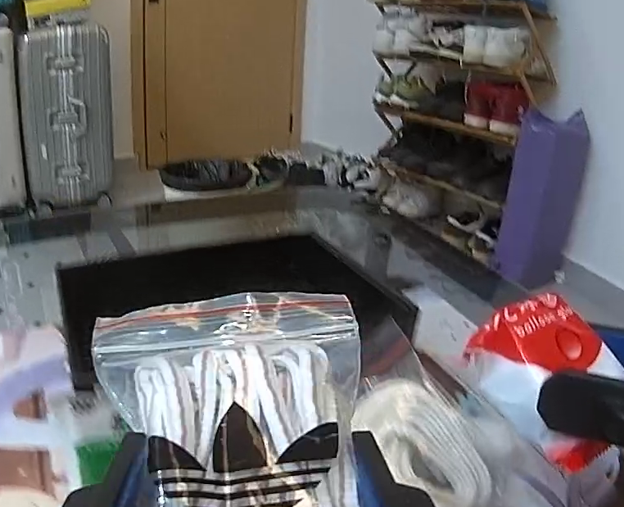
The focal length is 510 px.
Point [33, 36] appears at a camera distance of 5 ft.
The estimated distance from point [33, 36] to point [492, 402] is 6 ft.
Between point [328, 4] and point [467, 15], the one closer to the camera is point [467, 15].
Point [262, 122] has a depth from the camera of 9 ft.
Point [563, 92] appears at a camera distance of 5 ft.
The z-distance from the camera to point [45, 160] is 5 ft.
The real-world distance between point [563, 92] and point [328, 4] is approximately 5 ft.
